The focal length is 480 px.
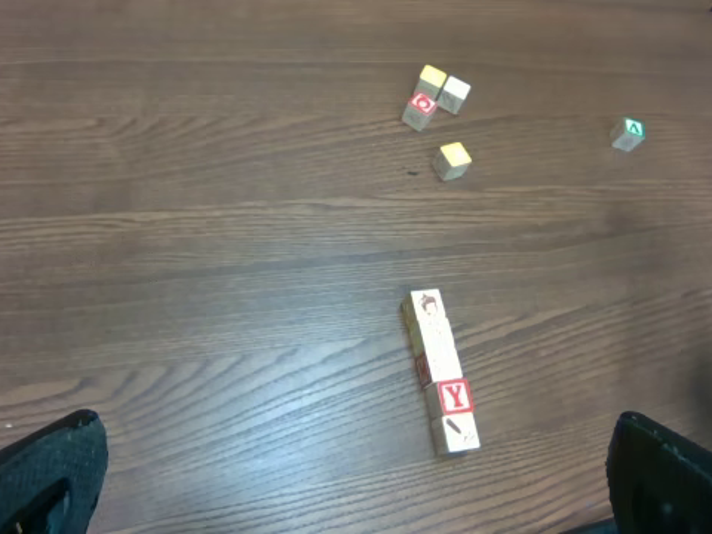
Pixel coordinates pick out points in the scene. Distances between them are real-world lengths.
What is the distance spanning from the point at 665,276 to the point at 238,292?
1.685 feet

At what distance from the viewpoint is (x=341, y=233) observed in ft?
1.695

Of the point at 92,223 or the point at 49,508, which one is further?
the point at 92,223

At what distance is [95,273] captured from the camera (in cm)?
43.6

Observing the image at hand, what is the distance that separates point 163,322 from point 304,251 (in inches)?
5.98

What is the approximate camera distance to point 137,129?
0.514m

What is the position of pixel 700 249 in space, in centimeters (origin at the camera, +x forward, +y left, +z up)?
(62.9, -45.1, 2.2)

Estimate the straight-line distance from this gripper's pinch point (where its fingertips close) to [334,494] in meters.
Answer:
0.346

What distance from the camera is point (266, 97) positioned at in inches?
22.65

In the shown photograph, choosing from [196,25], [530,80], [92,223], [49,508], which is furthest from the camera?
[530,80]

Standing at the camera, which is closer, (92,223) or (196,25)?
(92,223)

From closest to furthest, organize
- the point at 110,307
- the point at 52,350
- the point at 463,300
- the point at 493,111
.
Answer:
the point at 52,350 < the point at 110,307 < the point at 463,300 < the point at 493,111

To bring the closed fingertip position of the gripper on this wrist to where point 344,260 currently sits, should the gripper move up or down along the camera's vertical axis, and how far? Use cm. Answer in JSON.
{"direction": "up", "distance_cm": 4.1}

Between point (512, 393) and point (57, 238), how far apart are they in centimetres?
46.1

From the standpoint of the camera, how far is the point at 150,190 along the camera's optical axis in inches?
19.14

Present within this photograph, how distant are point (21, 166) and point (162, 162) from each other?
131 mm

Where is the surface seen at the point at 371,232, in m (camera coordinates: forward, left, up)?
(0.526, -0.017, 0.038)

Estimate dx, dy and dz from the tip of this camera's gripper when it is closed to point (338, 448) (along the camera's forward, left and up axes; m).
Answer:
(0.325, 0.013, -0.125)

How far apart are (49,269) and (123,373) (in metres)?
0.120

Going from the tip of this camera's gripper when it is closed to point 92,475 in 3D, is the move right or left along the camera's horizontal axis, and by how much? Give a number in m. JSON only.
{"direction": "left", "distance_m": 0.044}

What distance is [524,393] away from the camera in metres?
0.483

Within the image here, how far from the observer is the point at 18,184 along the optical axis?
45.7 cm

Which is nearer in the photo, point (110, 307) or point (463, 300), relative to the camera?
point (110, 307)

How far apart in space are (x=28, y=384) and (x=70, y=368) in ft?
0.104

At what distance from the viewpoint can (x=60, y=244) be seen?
0.440 m

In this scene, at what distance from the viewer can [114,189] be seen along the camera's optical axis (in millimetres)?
478

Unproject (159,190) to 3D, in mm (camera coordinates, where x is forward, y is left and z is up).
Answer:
(489, 201, 78)
